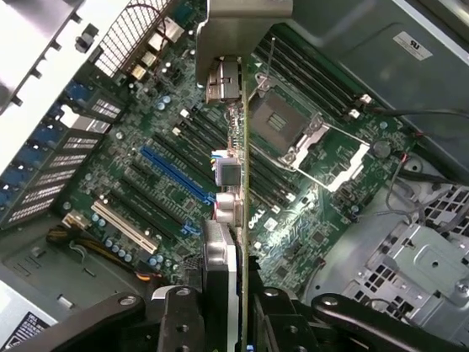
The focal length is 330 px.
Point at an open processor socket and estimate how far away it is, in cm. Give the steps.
Position in the image: (287, 124)
Edges: (289, 168), (318, 113)
Size in pixels = √((318 − 289)² + (168 − 113)²) = 62 px
Actual size ≈ 7.1 cm
Depth = focal length × actual size ÷ size in pixels = 330 × 7.1 ÷ 62 = 37.8 cm
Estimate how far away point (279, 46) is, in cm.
36.7
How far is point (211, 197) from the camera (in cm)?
37.3
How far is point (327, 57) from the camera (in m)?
0.369
